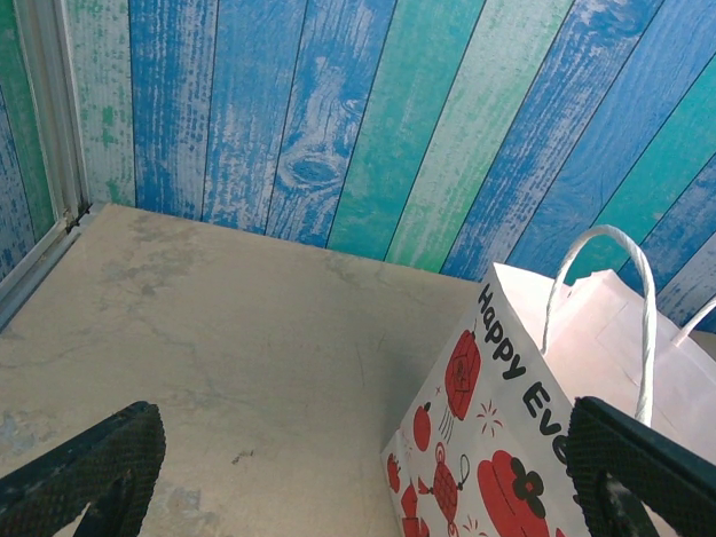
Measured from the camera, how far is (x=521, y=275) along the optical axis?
0.293m

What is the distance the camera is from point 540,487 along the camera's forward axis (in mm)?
225

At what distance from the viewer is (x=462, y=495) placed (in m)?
0.292

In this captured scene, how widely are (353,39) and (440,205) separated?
0.256m

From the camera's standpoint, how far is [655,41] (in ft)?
1.685

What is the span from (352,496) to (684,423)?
27.7 cm

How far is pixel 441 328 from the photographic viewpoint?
0.618m

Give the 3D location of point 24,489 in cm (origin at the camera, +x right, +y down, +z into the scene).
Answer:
(-4.5, 3.0, 6.0)

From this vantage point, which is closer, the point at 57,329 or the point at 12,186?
the point at 57,329

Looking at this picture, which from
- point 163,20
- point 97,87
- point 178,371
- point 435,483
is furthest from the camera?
point 97,87

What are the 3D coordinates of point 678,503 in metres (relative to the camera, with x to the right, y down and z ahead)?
(0.046, 0.033, 0.063)

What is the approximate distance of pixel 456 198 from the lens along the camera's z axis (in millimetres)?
648

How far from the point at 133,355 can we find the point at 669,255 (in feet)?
2.563

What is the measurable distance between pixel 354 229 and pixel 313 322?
0.180 metres

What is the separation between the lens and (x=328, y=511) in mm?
400

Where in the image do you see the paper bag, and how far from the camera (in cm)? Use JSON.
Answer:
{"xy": [509, 428], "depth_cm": 25.2}

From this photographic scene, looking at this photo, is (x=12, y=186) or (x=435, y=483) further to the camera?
(x=12, y=186)

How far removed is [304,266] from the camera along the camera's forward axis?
0.638 metres
